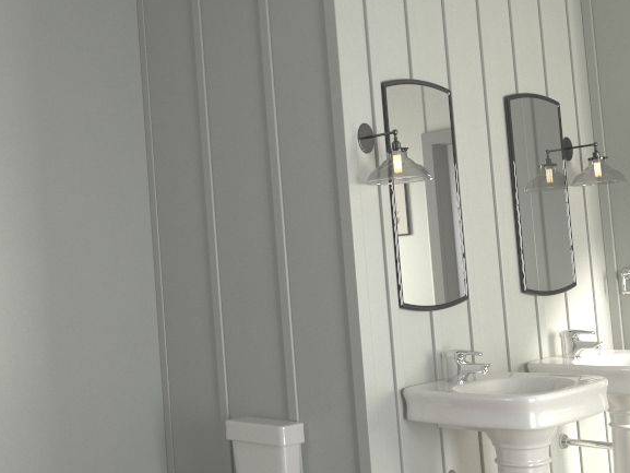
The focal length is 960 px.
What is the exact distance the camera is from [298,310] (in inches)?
144

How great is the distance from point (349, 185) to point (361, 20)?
630mm

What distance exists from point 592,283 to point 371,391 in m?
1.61

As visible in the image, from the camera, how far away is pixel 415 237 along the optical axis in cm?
367

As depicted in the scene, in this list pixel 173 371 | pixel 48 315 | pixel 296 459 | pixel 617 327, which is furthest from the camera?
pixel 617 327

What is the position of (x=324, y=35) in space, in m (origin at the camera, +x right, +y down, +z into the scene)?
(0.04, -0.73, 3.51)

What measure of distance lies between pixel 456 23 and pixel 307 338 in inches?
56.6

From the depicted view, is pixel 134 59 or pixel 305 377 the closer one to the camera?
pixel 305 377

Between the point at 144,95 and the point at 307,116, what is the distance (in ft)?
3.34

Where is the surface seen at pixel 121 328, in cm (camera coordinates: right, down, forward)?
(-83, 40, 410)

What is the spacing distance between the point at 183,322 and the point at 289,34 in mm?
1322

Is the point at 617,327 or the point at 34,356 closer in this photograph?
the point at 34,356

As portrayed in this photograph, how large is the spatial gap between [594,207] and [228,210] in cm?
182

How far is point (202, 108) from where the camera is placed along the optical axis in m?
3.98

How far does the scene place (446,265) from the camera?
3.80m

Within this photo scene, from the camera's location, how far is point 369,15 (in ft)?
11.8

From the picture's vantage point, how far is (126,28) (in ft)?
13.9

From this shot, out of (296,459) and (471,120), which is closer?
(296,459)

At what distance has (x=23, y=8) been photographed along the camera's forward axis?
3855 millimetres

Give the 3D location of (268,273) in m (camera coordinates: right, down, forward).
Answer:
(-0.18, 0.14, 3.75)

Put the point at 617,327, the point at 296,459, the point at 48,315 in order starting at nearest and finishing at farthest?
the point at 296,459 < the point at 48,315 < the point at 617,327

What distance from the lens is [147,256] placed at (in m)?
4.23

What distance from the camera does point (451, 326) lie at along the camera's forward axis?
382 centimetres
